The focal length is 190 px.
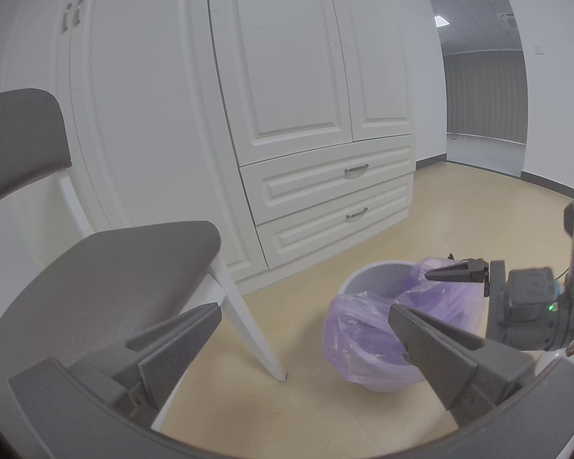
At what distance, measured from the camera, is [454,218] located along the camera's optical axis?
0.776 metres

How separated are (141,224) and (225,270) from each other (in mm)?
390

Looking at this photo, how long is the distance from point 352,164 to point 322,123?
0.183 metres

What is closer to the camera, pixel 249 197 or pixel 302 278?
pixel 249 197

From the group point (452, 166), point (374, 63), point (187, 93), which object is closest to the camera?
point (187, 93)

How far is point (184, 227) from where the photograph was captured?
205 millimetres

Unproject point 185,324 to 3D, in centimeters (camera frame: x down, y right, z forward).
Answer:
(4.0, -4.3, 6.9)

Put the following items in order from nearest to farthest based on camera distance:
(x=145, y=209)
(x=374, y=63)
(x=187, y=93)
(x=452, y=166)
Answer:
1. (x=187, y=93)
2. (x=145, y=209)
3. (x=374, y=63)
4. (x=452, y=166)

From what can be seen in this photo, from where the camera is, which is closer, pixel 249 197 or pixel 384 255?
pixel 249 197

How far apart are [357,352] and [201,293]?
8.45 inches

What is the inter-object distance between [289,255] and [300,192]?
0.761 ft

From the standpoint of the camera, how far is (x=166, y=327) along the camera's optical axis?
6.3 centimetres

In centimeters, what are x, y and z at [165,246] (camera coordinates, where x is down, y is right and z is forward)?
(1.9, -12.2, 16.9)

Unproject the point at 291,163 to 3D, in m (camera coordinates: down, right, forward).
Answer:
(-0.196, 0.011, 0.529)

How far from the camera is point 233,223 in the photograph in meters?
0.543

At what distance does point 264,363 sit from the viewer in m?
0.342

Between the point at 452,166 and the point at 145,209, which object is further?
the point at 452,166

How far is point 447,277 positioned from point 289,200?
0.472 m

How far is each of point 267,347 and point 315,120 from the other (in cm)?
59.9

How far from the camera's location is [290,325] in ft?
1.769

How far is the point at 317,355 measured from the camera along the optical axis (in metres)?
0.440

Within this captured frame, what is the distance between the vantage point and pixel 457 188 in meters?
1.062

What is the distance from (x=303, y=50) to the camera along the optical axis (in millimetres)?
394
